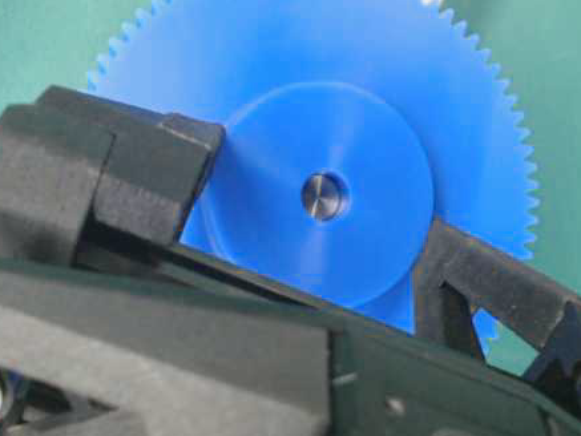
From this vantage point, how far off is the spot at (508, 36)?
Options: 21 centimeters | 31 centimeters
31 centimeters

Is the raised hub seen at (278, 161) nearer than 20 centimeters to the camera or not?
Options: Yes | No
Yes

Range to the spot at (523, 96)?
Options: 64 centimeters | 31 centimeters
31 centimeters

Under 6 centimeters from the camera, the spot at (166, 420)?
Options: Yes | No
No

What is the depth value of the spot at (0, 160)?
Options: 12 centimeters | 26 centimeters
12 centimeters

